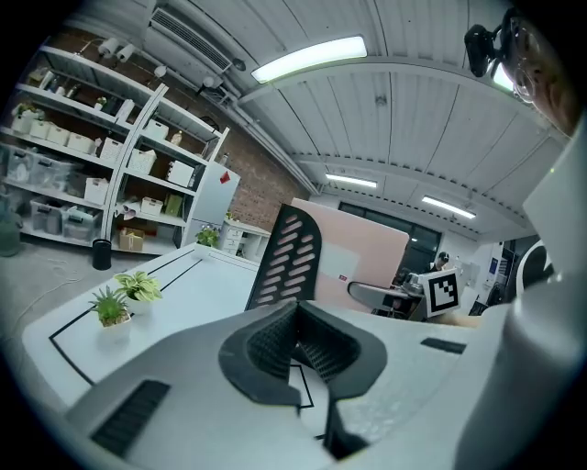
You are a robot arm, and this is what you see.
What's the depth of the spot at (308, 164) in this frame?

12.2 feet

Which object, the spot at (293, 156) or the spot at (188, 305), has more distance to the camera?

the spot at (293, 156)

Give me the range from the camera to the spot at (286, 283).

0.9 feet

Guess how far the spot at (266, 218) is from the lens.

12.3 feet

